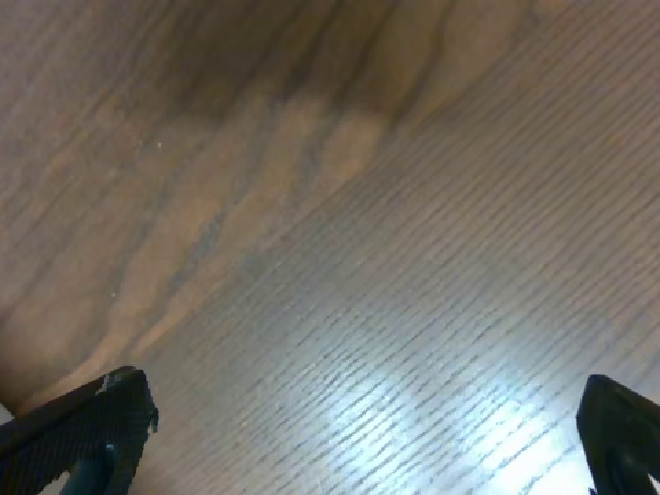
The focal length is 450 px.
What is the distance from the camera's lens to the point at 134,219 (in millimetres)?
195

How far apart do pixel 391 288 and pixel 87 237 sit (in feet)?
0.434

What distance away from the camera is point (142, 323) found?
20.3 centimetres

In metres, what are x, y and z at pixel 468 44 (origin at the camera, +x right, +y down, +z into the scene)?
(0.053, -0.078, 0.168)

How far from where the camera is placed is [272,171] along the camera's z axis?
0.185m

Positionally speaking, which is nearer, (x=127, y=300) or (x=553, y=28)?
(x=553, y=28)

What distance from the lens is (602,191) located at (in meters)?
0.173

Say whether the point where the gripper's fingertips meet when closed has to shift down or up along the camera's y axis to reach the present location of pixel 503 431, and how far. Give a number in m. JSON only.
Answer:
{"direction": "down", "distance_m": 0.049}

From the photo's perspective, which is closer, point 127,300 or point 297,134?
point 297,134

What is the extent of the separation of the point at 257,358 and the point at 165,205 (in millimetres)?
77

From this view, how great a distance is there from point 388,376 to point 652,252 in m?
0.123

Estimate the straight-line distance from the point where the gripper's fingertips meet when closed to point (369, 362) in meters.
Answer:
0.104

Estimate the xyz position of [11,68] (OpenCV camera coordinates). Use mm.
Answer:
(-129, -73, 188)

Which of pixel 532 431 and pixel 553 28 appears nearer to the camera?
pixel 553 28

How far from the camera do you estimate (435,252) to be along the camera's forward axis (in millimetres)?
184

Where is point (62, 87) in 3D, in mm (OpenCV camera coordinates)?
(-108, -65, 187)

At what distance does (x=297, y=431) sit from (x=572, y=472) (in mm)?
128

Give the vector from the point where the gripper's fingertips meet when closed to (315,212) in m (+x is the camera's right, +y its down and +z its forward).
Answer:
(-0.012, -0.049, 0.092)

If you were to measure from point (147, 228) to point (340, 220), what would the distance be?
0.270ft

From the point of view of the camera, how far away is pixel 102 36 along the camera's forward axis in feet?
0.596

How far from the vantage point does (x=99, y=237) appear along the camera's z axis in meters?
0.198

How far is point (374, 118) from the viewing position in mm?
177

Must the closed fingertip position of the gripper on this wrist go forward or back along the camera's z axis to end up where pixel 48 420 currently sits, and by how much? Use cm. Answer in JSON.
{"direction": "back", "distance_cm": 2.0}

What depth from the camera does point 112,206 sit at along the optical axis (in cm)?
19.4

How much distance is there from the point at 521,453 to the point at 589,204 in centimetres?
11.5
